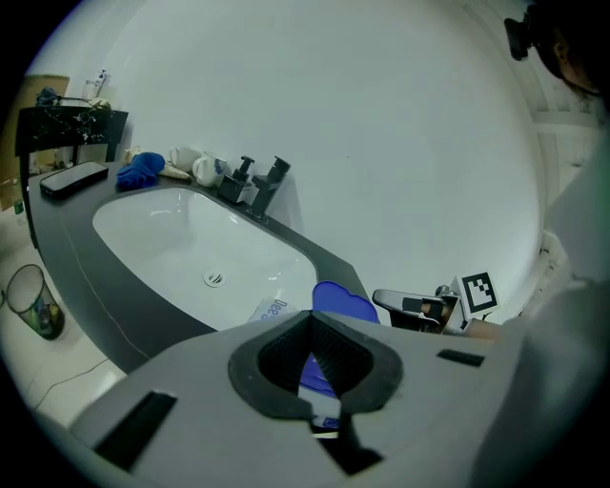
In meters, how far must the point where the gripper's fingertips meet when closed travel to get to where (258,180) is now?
0.276

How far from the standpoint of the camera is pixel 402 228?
0.487 metres

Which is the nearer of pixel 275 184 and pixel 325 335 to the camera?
pixel 325 335

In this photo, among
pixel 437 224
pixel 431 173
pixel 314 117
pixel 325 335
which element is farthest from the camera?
pixel 437 224

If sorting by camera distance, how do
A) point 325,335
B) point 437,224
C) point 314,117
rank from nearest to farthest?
point 325,335, point 314,117, point 437,224

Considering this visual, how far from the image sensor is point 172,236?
0.959 feet

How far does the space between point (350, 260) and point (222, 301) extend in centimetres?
45.5

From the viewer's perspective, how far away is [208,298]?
11.36 inches

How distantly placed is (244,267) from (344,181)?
0.401m

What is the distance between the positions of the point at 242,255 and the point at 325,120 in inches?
18.49

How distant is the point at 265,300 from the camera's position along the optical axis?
6.97 inches

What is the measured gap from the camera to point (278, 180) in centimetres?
37.5

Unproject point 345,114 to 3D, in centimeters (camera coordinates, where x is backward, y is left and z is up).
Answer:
(-34.0, -11.9, 38.6)

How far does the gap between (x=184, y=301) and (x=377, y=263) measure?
0.647 m

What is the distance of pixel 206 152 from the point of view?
34.4 centimetres

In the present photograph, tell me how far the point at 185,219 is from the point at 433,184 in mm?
828

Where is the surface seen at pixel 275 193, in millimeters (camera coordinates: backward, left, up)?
(-444, 96, 158)

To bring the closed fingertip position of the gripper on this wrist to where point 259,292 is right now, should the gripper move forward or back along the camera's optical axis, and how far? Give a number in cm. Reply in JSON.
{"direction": "forward", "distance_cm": 25.1}

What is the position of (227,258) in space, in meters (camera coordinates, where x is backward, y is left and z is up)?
(-0.381, 0.224, -0.045)

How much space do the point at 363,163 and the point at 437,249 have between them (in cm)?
51.5

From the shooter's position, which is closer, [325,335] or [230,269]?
[325,335]

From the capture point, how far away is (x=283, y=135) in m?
0.367

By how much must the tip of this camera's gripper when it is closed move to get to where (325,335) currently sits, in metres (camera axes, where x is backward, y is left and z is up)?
(0.026, -0.005, -0.007)

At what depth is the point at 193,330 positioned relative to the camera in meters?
0.109

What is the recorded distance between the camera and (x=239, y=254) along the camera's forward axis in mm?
390

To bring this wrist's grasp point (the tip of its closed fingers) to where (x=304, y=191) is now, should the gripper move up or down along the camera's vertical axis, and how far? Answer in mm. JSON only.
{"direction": "up", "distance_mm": 219}

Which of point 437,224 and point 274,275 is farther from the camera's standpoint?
point 437,224
